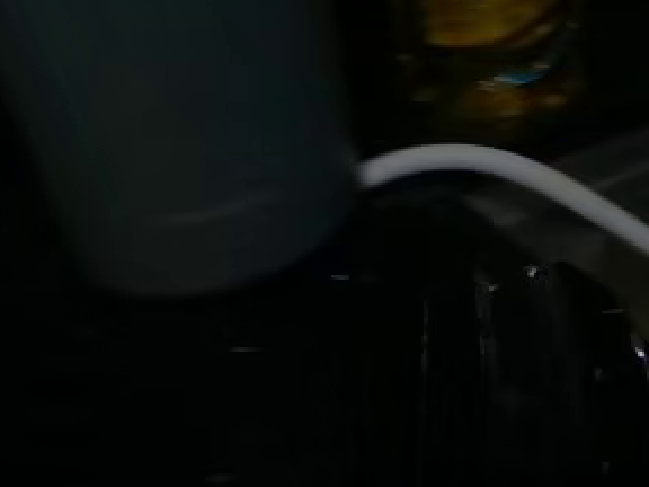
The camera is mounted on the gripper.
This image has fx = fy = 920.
point 57,102 distance from lens: 268mm
point 445,104 distance to camera: 393mm
depth of point 188,21: 255mm
camera range to point 578,134: 385mm
point 271,113 z-depth: 282mm
